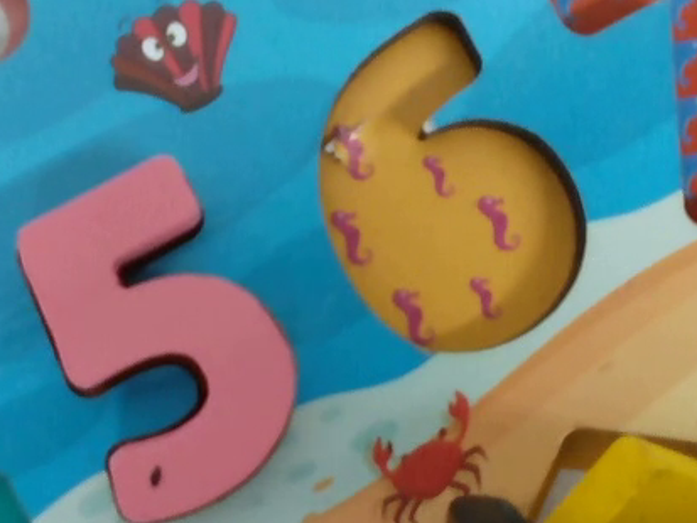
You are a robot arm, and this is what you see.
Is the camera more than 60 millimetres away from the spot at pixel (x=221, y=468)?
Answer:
yes
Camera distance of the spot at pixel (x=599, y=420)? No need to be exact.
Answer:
approx. 141 millimetres
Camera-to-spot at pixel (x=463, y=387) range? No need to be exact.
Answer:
approx. 140 millimetres
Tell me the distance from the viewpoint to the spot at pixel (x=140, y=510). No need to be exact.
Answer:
approx. 128 millimetres
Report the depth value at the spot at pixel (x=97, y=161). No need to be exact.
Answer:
approx. 138 millimetres
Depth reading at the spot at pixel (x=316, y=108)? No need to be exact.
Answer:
approx. 142 millimetres
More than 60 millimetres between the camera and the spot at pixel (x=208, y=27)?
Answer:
yes
